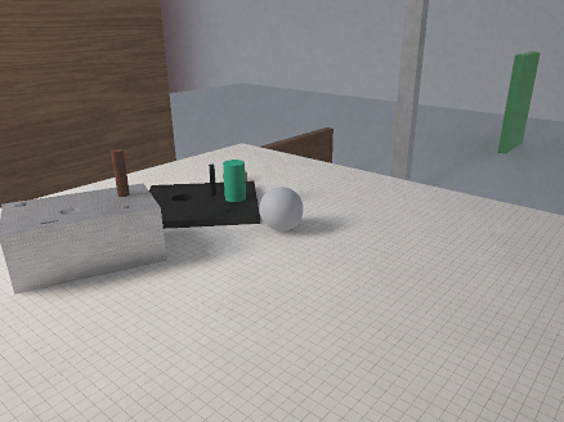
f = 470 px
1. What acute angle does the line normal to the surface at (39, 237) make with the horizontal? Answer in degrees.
0
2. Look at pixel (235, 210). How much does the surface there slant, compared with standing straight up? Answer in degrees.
90
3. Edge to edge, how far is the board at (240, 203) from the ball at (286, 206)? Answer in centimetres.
1.1
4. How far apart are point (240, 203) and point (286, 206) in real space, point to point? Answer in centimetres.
12.1
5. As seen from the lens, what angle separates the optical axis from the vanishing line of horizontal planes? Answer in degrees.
22
